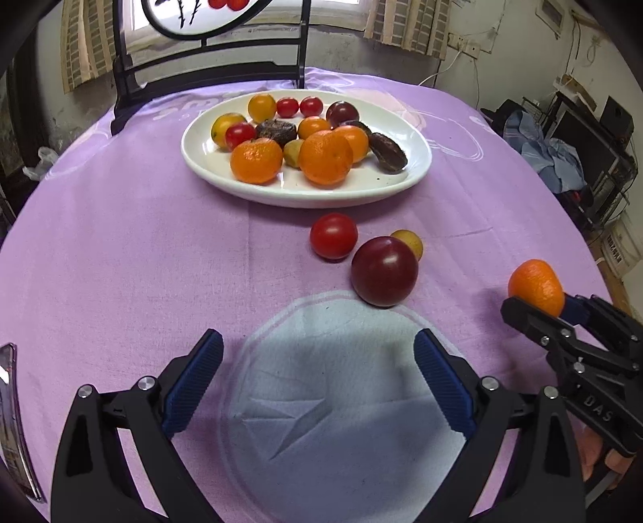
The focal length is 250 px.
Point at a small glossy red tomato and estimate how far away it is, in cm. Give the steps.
Position in the image: (333, 233)
Edge pixels: (316, 253), (351, 219)
Span in the image = sqrt((351 - 316)^2 + (253 - 219)^2) = 49 px
Actual span ≈ 3.1 cm
Distance = focal length * actual span / span in the image = 250 * 3.1 / 49 = 15.8 cm
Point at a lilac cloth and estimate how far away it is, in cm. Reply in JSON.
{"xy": [123, 256], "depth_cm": 15.1}
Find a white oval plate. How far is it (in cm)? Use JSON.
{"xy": [378, 118], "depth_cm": 27.8}
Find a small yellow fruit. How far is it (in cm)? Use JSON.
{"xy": [220, 126], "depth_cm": 19.9}
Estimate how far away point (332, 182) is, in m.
0.190
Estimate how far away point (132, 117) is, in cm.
31.3
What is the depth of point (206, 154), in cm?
21.1
